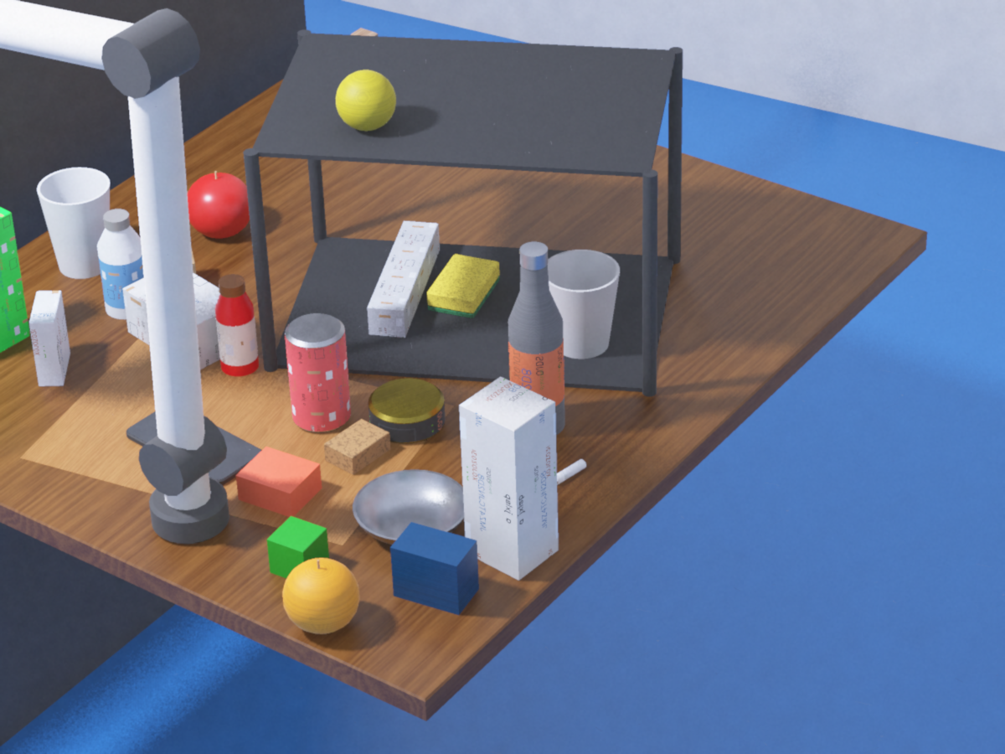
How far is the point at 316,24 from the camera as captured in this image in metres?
5.529

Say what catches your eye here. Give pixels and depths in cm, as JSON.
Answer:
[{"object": "box", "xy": [510, 476], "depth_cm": 273.6}]

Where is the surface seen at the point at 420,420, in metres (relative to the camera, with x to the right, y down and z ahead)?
(-0.091, 0.049, 2.992)

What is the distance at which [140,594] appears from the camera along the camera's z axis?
155.09 inches

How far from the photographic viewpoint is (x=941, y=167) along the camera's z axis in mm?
4995

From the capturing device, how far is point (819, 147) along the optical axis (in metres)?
5.065

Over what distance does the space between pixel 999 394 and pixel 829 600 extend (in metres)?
0.607

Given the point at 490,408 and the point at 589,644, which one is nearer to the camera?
the point at 490,408

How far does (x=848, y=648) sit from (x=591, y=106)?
117.6 cm

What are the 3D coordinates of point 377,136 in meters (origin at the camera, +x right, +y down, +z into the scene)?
(-0.138, -0.265, 2.993)

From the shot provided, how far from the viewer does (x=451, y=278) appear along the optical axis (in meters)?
3.226

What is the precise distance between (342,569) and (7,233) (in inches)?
26.35

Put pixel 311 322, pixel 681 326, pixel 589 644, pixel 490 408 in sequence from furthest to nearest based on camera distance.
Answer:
pixel 589 644 → pixel 681 326 → pixel 311 322 → pixel 490 408

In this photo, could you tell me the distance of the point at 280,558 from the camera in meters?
2.809

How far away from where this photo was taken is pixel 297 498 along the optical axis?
2.905 m

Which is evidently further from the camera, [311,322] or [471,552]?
[311,322]

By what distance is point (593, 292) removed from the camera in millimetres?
3062

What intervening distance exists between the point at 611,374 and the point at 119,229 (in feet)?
1.978
